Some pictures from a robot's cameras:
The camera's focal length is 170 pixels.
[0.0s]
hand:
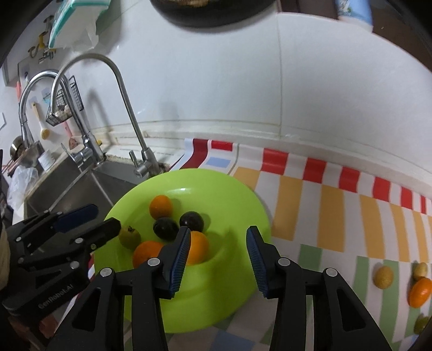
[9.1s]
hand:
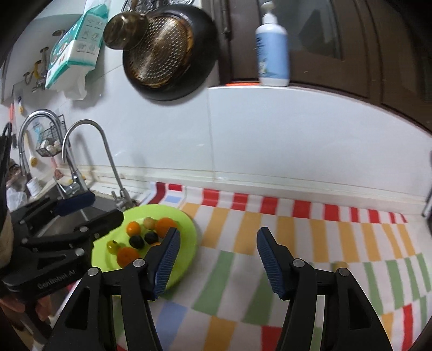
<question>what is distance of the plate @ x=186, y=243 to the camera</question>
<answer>26.5 centimetres, roughly.</answer>
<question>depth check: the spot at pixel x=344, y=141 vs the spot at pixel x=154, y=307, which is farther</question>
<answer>The spot at pixel x=344, y=141.</answer>
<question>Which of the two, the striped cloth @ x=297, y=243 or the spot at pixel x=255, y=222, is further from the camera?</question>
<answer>The spot at pixel x=255, y=222 is further.</answer>
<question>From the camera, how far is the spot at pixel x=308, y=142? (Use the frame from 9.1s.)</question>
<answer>Around 28.2 centimetres.</answer>
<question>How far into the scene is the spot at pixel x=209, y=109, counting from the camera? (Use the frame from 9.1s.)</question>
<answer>Depth: 30.4 centimetres.</answer>
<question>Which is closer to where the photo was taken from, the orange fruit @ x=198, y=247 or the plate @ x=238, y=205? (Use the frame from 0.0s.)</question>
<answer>The orange fruit sits closer.</answer>
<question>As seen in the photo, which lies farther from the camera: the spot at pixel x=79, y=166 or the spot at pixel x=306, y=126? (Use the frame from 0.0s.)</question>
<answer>That would be the spot at pixel x=79, y=166.</answer>
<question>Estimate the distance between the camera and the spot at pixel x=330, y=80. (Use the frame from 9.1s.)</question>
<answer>Close to 24.8 centimetres.</answer>
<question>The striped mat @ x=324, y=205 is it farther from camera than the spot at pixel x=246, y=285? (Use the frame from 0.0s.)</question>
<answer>yes</answer>
